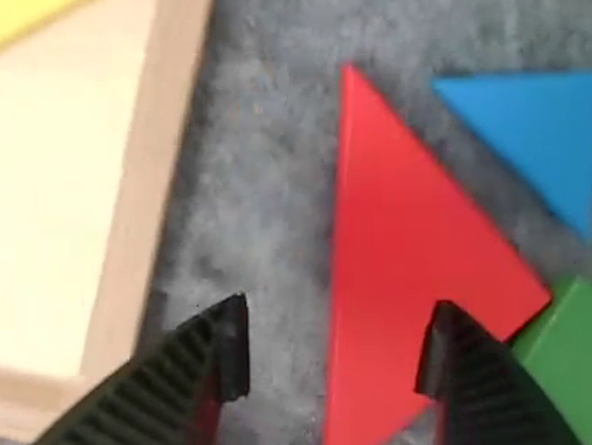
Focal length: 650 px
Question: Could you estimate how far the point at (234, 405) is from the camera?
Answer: About 15.3 centimeters.

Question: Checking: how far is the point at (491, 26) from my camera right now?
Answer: About 13.4 centimeters.

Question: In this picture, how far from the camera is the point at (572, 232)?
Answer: About 14.7 centimeters.

